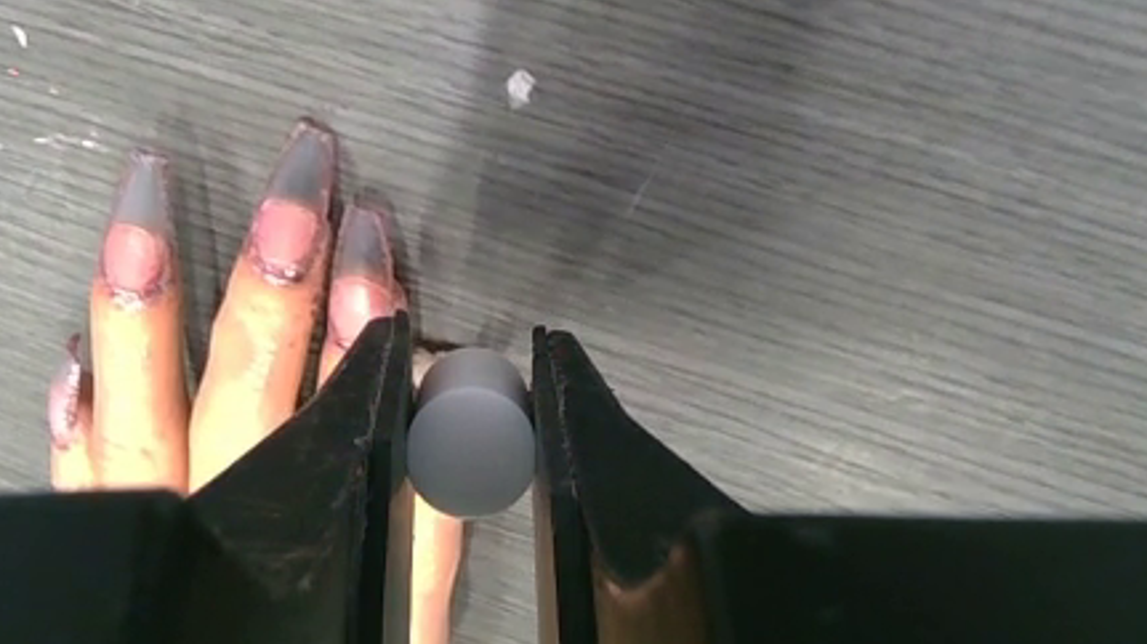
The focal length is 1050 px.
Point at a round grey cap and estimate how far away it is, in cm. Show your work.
Position in the image: (472, 437)
Opposite edges: (471, 349), (471, 520)
Size in the image = 520 − 349 = 171 px
Real size ≈ 2.0 cm
Depth = focal length × real size ÷ size in the image = 1050 × 2.0 ÷ 171 = 12.3 cm
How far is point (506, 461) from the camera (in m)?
0.121
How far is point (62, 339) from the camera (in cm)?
20.7
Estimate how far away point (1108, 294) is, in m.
0.124
